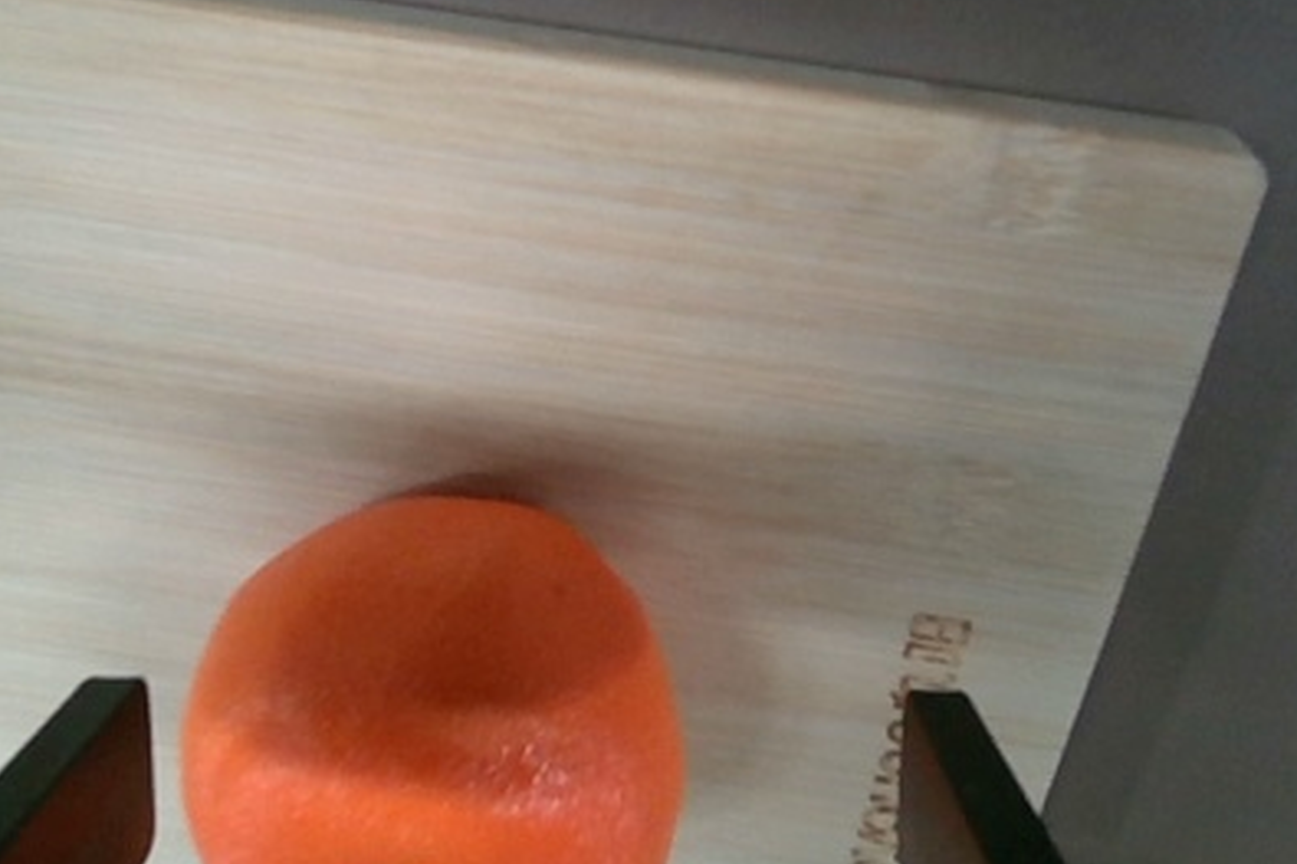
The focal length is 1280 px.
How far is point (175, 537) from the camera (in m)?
0.218
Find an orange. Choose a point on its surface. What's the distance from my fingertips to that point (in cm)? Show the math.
Where the fingertips would meet: pixel (528, 758), depth ~ 16.4 cm
Orange: pixel (435, 757), depth ~ 16.5 cm
Forward = object depth - fingertip depth = 16.5 - 16.4 = 0.1 cm
Right of the fingertips ~ -1.2 cm
Down from the fingertips ~ 0.0 cm
Straight-line distance = sqrt(forward**2 + right**2 + down**2) = sqrt(0.1**2 + (-1.2)**2 + 0.0**2) = 1.2 cm
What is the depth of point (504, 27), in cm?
18.6
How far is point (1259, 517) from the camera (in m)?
0.214
